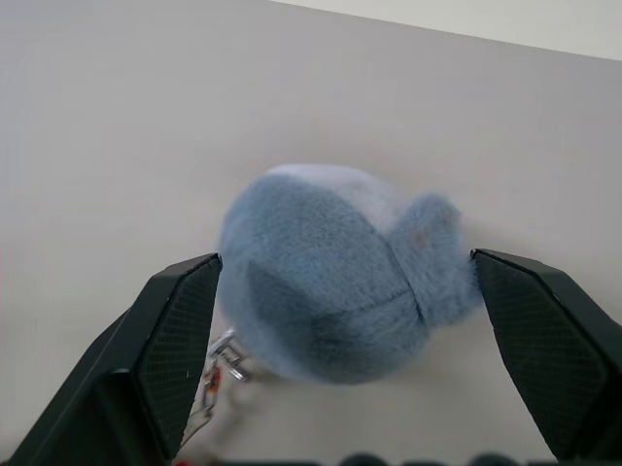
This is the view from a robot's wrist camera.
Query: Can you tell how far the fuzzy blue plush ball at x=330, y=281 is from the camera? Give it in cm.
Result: 10.0
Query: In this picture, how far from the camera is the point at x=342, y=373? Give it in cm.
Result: 10.8
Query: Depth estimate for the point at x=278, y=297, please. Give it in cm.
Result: 10.2
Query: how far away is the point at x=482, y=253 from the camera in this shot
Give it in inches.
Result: 3.8
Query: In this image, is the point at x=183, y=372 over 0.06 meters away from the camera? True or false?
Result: True.
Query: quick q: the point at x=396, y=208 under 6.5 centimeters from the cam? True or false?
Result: False.
